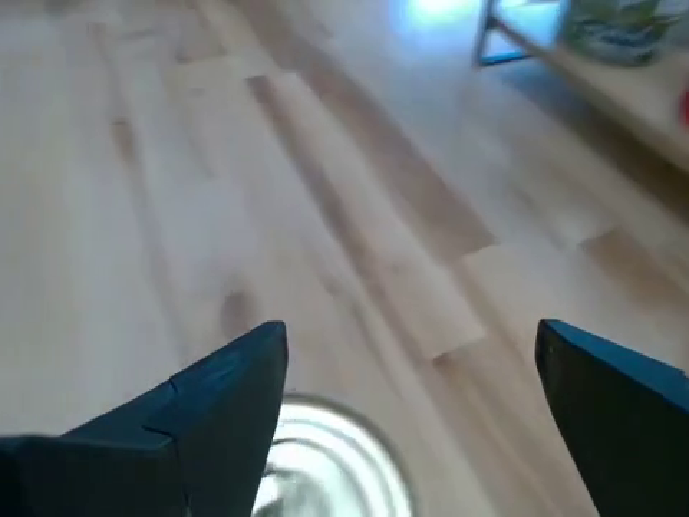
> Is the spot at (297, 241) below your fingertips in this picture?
no
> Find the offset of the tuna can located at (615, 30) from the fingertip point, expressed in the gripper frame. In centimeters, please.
right 15.6, then up 9.1, then forward 26.3
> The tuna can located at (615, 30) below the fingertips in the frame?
no
